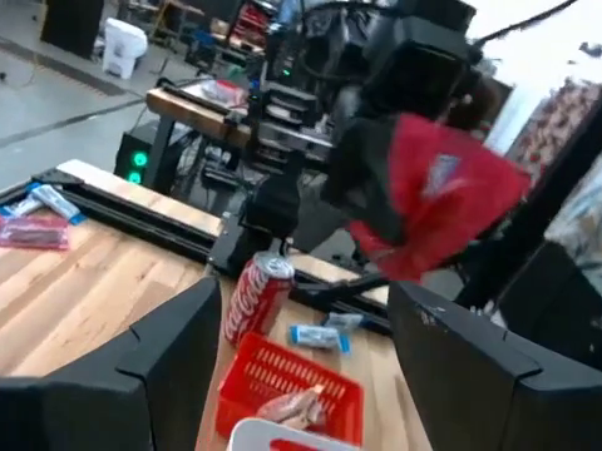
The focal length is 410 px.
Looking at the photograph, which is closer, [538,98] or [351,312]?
[351,312]

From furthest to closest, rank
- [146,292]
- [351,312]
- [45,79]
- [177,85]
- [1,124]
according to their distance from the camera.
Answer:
[45,79] > [1,124] > [177,85] > [351,312] > [146,292]

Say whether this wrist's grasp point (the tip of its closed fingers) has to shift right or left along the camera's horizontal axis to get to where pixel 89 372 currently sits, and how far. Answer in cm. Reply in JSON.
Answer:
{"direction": "left", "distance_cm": 3.3}

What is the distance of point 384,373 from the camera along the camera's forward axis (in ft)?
2.01

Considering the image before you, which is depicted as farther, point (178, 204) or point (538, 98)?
point (538, 98)

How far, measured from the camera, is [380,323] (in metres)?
0.70

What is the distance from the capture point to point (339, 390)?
47.9 centimetres

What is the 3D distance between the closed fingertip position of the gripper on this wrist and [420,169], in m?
0.10

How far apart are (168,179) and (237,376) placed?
75.03 inches

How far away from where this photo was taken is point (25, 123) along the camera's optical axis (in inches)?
114.96

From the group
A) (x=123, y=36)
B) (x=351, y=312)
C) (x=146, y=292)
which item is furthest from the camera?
(x=123, y=36)

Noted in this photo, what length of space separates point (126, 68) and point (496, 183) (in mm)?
5793

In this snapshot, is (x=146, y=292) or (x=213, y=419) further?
(x=146, y=292)

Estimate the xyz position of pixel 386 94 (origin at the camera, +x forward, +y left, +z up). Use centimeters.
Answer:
(26.9, -5.5, 8.5)

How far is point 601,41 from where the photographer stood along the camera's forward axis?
3746mm

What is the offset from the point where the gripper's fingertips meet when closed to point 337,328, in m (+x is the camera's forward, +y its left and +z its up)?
(0.533, -0.055, -0.143)

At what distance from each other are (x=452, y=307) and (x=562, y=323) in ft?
9.39

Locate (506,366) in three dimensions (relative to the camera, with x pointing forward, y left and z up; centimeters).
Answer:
(6.5, -3.2, -2.2)

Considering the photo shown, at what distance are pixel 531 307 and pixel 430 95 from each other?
2.99 meters

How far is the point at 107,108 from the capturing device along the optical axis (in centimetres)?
397.7

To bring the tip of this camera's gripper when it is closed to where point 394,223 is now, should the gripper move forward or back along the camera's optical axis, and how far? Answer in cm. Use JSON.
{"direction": "forward", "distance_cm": 9.2}

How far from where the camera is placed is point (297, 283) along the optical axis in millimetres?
691

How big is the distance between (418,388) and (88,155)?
325.9 cm

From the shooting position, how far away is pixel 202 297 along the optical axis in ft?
0.29

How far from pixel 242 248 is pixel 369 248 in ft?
1.51

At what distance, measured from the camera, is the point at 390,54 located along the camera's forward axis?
0.26m

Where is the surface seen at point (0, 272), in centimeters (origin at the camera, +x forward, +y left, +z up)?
(46.9, 36.9, -5.8)
